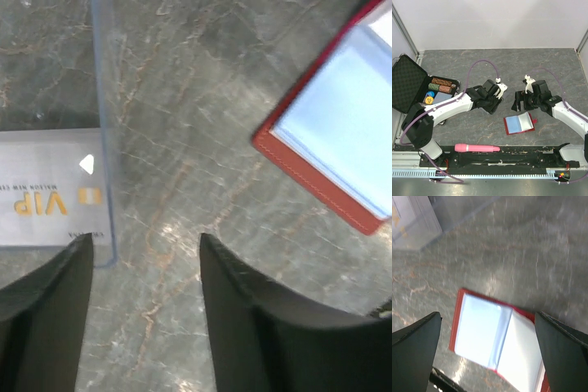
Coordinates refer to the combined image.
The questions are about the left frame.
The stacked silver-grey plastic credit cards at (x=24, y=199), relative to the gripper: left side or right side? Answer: left
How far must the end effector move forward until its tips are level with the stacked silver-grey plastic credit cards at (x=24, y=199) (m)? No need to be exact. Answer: 0.03 m
